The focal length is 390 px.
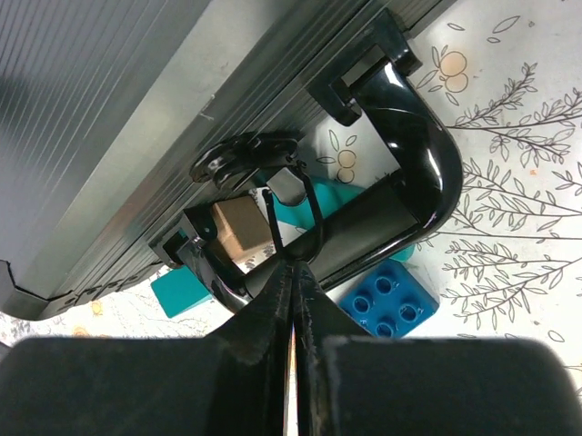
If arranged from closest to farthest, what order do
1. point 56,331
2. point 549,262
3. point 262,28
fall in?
point 262,28 < point 549,262 < point 56,331

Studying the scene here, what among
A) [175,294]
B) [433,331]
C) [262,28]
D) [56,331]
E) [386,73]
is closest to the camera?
[262,28]

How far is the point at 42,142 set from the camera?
0.510 feet

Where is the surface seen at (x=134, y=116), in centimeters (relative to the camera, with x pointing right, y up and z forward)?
(-4.8, 3.1, 12.1)

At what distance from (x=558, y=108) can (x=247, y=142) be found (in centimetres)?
11.6

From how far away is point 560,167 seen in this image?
0.476 ft

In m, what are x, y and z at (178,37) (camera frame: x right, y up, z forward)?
(-0.030, 0.048, 0.105)

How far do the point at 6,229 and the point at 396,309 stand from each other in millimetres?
189

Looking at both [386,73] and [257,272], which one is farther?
[257,272]

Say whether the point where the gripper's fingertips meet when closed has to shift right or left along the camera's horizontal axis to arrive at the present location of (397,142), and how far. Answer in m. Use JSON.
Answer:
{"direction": "right", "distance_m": 0.036}

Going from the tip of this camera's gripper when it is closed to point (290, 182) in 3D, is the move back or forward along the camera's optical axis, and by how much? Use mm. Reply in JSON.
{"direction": "forward", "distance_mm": 28}

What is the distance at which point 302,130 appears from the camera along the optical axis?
179 mm

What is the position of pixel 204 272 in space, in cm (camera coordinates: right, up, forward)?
(-4.4, -2.8, 20.0)

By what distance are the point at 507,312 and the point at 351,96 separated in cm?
11.2

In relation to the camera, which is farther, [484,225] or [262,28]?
[484,225]

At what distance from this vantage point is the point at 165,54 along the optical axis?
109 millimetres

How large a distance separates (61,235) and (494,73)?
18.5 centimetres

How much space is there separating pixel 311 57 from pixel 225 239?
0.107 meters

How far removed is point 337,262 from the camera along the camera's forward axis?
16.2 cm

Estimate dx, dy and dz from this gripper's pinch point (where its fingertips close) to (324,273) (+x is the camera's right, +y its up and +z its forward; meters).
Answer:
(0.013, -0.004, 0.018)

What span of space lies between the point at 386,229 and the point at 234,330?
0.273 ft

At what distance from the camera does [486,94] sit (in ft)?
0.506

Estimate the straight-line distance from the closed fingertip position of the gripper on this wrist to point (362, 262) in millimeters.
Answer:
29

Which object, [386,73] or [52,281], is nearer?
[386,73]

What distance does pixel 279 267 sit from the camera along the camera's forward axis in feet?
0.444

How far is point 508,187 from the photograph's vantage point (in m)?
0.156

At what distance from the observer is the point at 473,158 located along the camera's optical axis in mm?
161
